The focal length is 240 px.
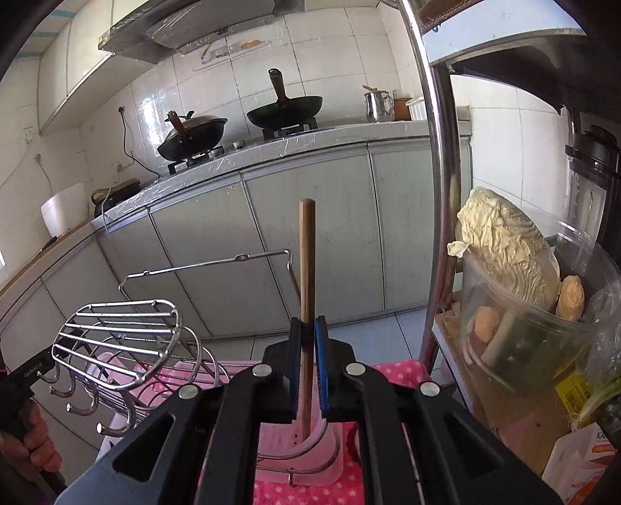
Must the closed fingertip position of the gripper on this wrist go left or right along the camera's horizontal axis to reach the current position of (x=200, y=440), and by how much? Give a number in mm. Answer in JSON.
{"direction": "left", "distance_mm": 35}

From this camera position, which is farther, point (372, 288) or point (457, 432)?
point (372, 288)

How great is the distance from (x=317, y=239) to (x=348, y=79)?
2.888ft

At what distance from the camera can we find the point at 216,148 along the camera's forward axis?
95.3 centimetres

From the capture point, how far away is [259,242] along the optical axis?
790mm

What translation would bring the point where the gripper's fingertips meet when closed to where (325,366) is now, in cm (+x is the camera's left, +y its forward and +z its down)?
(-0.5, -4.7, 0.1)

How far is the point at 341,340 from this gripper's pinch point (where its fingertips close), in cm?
88.9

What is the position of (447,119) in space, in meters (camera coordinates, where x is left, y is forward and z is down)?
(-0.155, 0.199, -0.163)

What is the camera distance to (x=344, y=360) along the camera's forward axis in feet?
0.28

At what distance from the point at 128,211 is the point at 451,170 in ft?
3.20

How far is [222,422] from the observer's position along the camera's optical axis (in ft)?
0.17

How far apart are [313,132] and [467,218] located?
1.865 ft

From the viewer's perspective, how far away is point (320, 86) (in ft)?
3.15

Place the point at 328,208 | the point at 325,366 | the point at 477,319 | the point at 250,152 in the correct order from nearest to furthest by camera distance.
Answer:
the point at 325,366
the point at 477,319
the point at 250,152
the point at 328,208

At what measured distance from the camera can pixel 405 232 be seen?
30.36 inches

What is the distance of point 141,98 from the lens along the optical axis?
89.2 centimetres

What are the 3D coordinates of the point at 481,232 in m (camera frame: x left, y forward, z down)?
(-0.167, 0.188, -0.031)

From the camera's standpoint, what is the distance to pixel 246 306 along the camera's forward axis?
93.3cm

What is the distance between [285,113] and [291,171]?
27.6cm

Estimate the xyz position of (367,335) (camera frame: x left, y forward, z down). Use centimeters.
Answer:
(-24.4, 95.0, 29.9)

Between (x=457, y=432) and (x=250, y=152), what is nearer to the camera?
(x=457, y=432)

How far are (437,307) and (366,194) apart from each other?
1.542ft

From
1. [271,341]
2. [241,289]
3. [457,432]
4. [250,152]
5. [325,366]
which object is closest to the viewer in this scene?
[457,432]

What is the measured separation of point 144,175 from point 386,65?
151.7cm

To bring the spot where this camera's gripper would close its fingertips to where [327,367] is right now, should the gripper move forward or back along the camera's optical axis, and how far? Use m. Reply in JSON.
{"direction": "back", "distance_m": 0.048}

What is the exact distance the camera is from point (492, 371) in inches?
7.97

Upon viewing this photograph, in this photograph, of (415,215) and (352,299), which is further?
(352,299)
